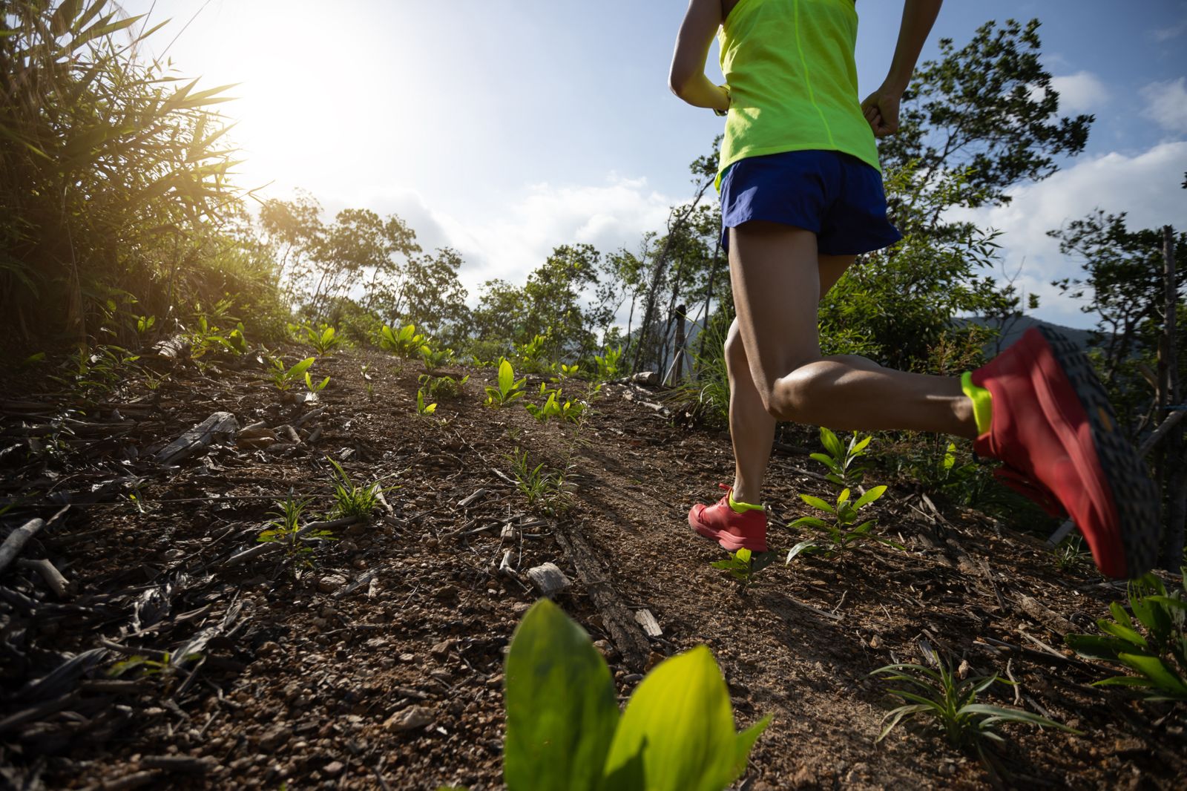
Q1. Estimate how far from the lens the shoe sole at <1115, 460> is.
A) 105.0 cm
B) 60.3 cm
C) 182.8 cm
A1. B

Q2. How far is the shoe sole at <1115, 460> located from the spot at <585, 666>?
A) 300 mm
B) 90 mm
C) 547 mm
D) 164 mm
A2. C

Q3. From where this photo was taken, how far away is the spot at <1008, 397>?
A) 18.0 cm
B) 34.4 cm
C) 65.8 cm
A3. C

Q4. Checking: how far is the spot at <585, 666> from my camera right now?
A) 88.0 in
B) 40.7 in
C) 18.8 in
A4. C

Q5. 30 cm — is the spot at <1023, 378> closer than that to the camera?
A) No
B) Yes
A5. A

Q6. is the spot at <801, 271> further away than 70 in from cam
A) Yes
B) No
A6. B

